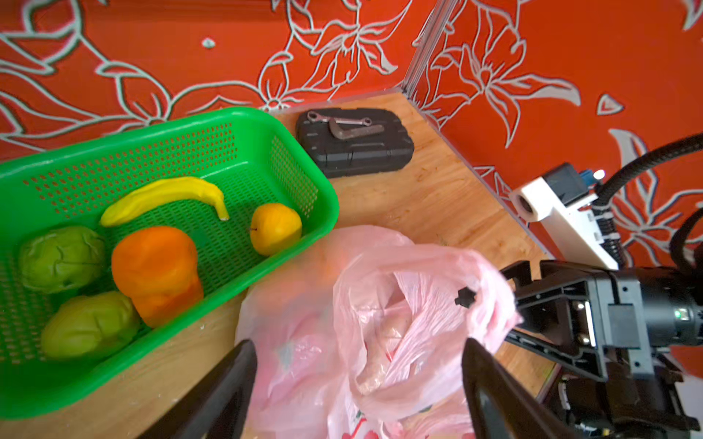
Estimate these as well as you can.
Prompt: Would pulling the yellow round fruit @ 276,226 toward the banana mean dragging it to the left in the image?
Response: yes

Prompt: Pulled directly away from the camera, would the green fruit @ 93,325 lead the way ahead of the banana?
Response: no

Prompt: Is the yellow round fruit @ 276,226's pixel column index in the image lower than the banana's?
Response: no

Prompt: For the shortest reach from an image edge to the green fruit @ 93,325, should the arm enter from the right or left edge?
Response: left

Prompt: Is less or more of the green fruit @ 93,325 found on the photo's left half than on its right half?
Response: more

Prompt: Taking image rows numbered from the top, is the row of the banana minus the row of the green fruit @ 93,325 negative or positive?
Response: negative

